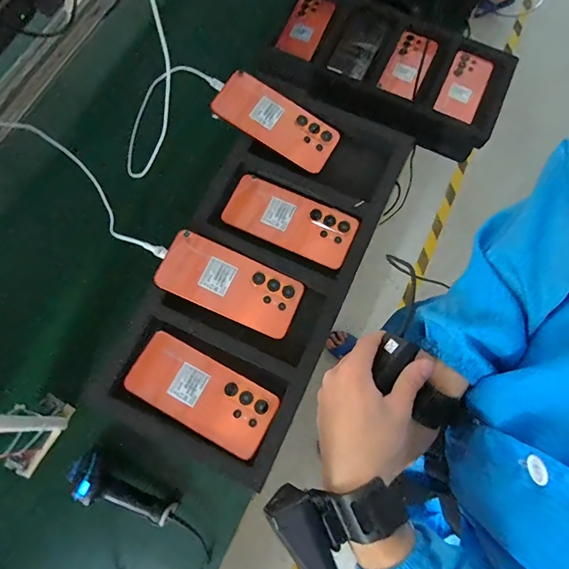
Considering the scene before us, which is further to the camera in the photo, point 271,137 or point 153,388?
point 271,137

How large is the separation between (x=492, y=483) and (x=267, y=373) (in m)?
0.248

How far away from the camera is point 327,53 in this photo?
0.807 metres

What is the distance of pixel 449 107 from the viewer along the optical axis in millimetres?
766

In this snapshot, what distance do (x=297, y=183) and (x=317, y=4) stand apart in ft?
1.804

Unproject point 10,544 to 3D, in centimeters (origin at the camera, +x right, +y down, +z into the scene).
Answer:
(-43.6, 41.3, 62.7)

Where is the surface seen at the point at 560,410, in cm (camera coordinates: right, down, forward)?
(19.0, 8.6, 27.1)

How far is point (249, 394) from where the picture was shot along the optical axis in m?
0.456

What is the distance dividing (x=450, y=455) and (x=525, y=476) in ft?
0.372

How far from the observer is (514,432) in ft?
0.973

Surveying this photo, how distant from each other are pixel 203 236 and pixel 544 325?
37.5 cm

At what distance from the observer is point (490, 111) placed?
81.3 centimetres

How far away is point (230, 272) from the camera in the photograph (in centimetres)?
49.1

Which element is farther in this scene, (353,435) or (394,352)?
(394,352)

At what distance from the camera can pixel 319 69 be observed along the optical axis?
2.609 feet

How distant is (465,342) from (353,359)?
93 mm

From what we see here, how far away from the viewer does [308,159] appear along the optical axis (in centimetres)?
54.9

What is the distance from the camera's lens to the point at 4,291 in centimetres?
61.4

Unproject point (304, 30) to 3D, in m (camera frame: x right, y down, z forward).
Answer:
(0.042, -0.526, 0.814)

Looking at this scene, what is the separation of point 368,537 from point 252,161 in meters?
0.447

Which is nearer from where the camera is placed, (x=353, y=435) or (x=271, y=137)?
(x=353, y=435)

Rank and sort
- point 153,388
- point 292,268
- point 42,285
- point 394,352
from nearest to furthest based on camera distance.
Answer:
1. point 394,352
2. point 153,388
3. point 292,268
4. point 42,285

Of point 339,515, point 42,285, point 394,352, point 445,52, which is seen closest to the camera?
point 339,515
